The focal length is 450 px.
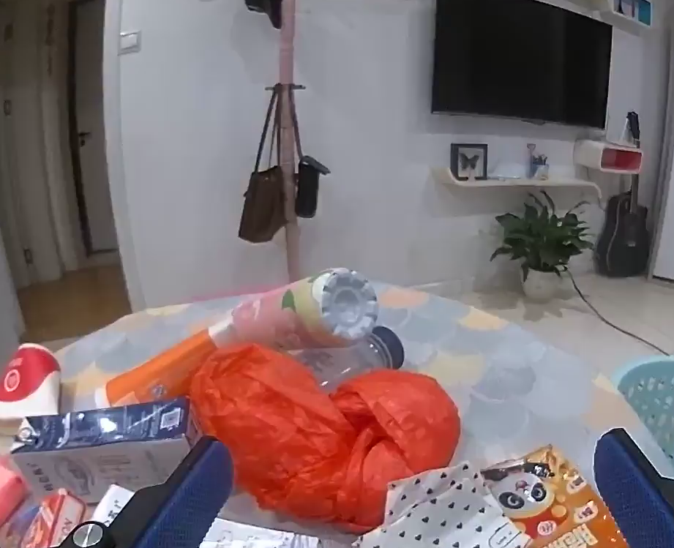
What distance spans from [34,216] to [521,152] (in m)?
3.143

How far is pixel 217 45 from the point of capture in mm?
1564

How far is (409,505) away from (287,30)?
1.564 m

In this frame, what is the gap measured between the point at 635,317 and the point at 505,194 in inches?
36.06

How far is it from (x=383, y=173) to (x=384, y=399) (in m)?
1.769

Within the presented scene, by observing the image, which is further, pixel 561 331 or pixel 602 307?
pixel 602 307

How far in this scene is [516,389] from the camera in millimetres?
326

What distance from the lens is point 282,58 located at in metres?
1.448

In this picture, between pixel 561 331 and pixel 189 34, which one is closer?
pixel 189 34

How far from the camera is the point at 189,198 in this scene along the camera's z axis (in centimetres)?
174.8

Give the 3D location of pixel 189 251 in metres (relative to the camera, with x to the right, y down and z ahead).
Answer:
(-0.623, -0.102, 1.825)

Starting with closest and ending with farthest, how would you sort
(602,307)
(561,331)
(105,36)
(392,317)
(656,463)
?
1. (656,463)
2. (392,317)
3. (105,36)
4. (561,331)
5. (602,307)

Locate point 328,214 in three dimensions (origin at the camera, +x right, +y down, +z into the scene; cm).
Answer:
(-3.8, -25.3, 192.4)

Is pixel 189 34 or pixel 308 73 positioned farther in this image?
pixel 308 73

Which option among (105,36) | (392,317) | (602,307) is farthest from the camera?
(602,307)

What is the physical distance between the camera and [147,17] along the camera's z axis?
1.449 metres

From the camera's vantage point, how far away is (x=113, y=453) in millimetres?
230

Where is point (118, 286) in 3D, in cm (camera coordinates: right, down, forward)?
(-136.9, 5.0, 257.4)

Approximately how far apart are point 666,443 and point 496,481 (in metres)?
0.464

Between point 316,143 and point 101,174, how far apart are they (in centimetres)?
212.2

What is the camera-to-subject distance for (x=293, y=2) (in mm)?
1383

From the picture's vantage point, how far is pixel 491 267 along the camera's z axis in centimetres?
221.7

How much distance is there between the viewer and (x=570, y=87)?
1.920 metres
